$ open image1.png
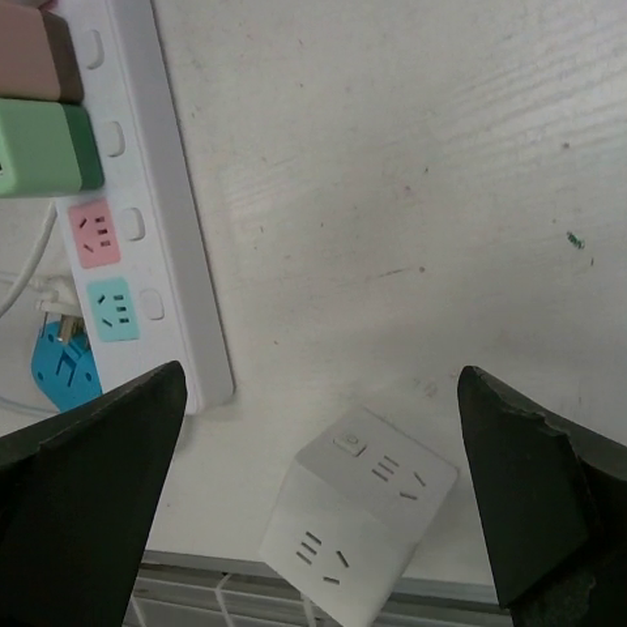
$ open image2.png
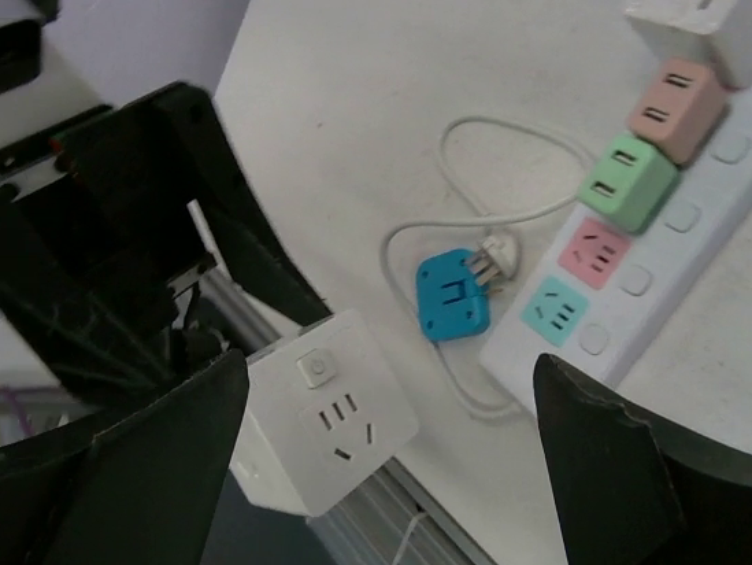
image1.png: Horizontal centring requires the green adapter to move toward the right.
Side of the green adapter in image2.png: right.
